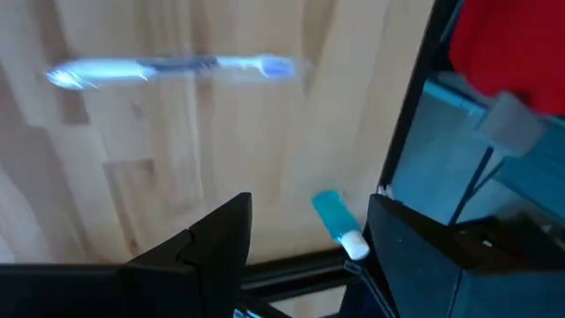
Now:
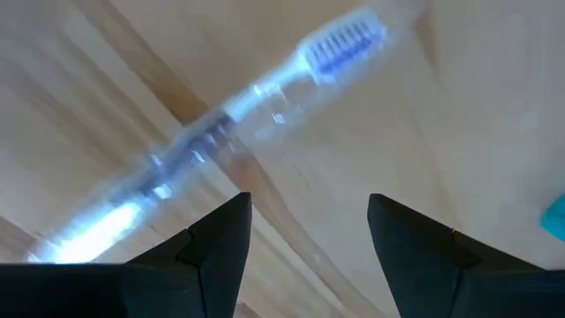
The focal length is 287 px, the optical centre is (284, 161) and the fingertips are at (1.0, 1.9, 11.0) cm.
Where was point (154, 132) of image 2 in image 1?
[178, 43]
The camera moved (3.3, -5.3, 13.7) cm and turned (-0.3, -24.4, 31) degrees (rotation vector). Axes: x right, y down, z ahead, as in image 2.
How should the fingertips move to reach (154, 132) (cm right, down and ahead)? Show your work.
In image 1: (178, 43)
Lens distortion: small
Corrected for the turn = (178, 43) rotated by (0.3, 24.4, -31) degrees = (258, 87)
Parallax in x = 258 - 154 = 104 px
Pixels from centre = 258 - 284 = -26 px
Depth = (focal length * move right - pixels from centre * move ahead) / parallax = (287 * 3.3 - (-26) * 13.7) / 104 = (947.1 - (-356.2)) / 104 = 1303.3 / 104 = 12.5 cm
Right of the camera = (x - centre x) * depth / focal length = (154 - 284) * 12.5 / 287 = -5.7 cm
Down from the camera = (y - centre y) * depth / focal length = (132 - 161) * 12.5 / 287 = -1.3 cm
Offset = (right, down, depth) - fingertips = (-5.7, -1.3, 12.5) - (1.0, 1.9, 11.0) = (-6.7, -3.2, 1.5) cm
Is that point where the fingertips would close? no
